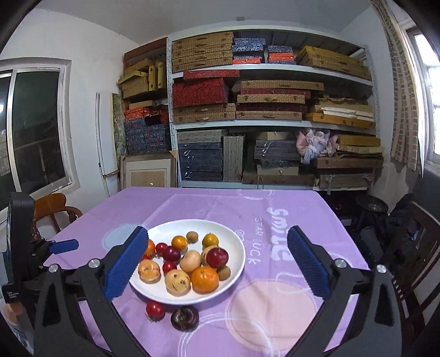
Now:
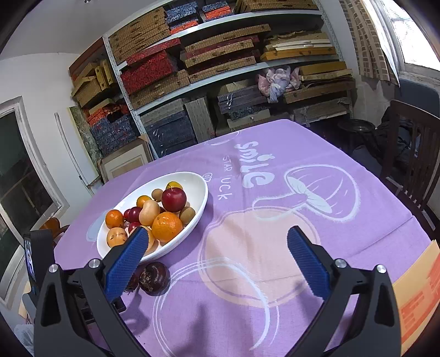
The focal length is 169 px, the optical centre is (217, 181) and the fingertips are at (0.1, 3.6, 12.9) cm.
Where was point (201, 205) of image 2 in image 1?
[239, 270]
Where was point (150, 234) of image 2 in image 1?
[188, 280]
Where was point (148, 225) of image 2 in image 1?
[187, 272]
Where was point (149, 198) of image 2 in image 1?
[185, 239]
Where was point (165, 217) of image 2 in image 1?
[208, 272]
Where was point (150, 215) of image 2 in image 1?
[192, 265]
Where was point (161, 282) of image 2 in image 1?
[194, 324]
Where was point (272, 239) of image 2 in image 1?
[286, 308]
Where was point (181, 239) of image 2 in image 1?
[215, 293]
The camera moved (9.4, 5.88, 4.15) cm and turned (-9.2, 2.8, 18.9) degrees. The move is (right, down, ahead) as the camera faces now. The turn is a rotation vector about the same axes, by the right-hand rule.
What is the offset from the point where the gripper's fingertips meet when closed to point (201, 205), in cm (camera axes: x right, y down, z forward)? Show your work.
Same point in image 1: (239, 270)
Lens distortion: too large to triangulate
Estimated depth ~ 25.5 cm
Right of the camera = (x - centre x) * depth / focal length = (201 - 217) * 25.5 / 169 = -2.4 cm
Down from the camera = (y - centre y) * depth / focal length = (205 - 181) * 25.5 / 169 = 3.6 cm
From the fingertips = (right, down, depth) - fingertips = (-2.4, 3.6, 25.5) - (0.1, 3.6, 12.9) = (-2.5, 0.0, 12.6) cm
Between the fingers? no
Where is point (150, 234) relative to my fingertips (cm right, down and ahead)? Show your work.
Same point in image 1: (188, 280)
Lens distortion: too large to triangulate
Estimated depth ~ 23.7 cm
Right of the camera ~ -10.3 cm
Down from the camera ~ 8.2 cm
From the fingertips = (right, down, depth) - fingertips = (-10.3, 8.2, 23.7) - (0.1, 3.6, 12.9) = (-10.4, 4.6, 10.8) cm
Between the fingers? no
